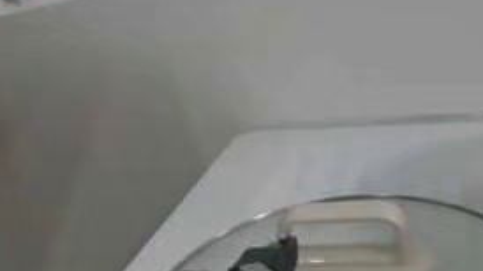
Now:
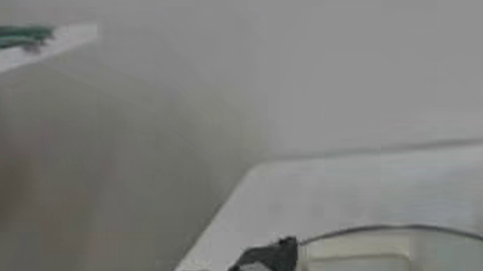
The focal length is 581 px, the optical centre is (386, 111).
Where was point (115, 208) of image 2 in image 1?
[95, 174]
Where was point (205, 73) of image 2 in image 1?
[192, 38]
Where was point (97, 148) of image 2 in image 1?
[79, 112]
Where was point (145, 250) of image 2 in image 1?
[125, 218]
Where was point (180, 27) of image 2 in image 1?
out of view
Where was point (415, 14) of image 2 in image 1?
out of view
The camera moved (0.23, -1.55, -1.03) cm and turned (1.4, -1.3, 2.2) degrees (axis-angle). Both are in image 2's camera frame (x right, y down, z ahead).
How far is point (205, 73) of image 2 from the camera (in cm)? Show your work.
In image 1: (192, 38)
Lens distortion: small
Without the rotation = (192, 38) rotated by (-1.4, 1.3, -2.2) degrees = (205, 60)
Parallax in y = 60 - 73 = -13 px
Pixels from centre = 60 - 111 = -51 px
Depth = (focal length * move down - pixels from centre * move ahead) / parallax = (581 * (-1.55) - (-51) * (-1.03)) / (-13) = (-900.55 - 52.53) / (-13) = -953.08 / (-13) = 73.3 cm
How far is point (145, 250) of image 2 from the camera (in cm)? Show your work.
In image 1: (125, 218)
Lens distortion: small
Without the rotation = (125, 218) rotated by (-1.4, 1.3, -2.2) degrees = (144, 241)
Parallax in y = 241 - 250 = -9 px, too small to triangulate
Depth ≈ 81.1 cm
